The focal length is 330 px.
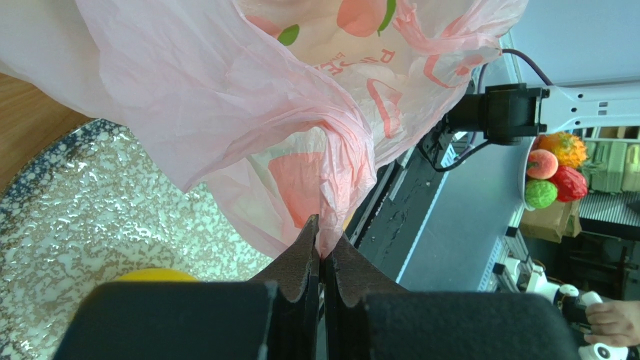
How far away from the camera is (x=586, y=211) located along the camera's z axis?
139.27 inches

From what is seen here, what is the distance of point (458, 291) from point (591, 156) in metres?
3.816

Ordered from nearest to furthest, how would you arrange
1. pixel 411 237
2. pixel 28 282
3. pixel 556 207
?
pixel 28 282
pixel 411 237
pixel 556 207

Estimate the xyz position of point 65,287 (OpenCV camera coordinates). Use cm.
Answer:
(-18.5, 7.5, 22.9)

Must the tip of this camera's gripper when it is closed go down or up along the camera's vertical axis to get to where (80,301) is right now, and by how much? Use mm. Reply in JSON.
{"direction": "down", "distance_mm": 68}

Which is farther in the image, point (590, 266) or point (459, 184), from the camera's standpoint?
point (590, 266)

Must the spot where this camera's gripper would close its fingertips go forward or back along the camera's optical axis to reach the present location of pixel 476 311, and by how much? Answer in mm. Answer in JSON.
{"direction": "back", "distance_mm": 117}

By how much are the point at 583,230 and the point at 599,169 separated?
29.06 inches

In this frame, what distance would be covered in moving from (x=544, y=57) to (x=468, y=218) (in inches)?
16.42

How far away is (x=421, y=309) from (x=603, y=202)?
15.007 feet

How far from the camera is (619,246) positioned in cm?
375.9

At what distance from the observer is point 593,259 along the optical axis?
3940 mm

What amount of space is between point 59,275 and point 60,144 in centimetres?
9.3

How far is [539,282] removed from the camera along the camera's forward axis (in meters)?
0.963

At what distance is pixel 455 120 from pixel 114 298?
57.0 cm

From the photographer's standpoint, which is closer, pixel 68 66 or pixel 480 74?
pixel 68 66

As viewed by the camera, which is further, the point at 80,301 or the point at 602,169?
the point at 602,169

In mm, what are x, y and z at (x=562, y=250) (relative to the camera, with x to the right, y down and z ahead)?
(2970, 842, 4004)

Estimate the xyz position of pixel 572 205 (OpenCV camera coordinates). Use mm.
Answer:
(2469, 220, 3201)

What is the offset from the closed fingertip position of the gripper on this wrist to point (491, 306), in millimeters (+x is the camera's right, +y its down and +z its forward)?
(17, -7, -117)

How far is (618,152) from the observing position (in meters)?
3.293

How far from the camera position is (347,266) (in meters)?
0.089

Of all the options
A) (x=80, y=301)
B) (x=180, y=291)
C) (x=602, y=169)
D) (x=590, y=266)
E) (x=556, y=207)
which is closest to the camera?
(x=180, y=291)

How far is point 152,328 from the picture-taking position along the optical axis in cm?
3.0

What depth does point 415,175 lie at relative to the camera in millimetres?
526

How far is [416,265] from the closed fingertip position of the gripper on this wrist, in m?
0.462

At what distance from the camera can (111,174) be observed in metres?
0.239
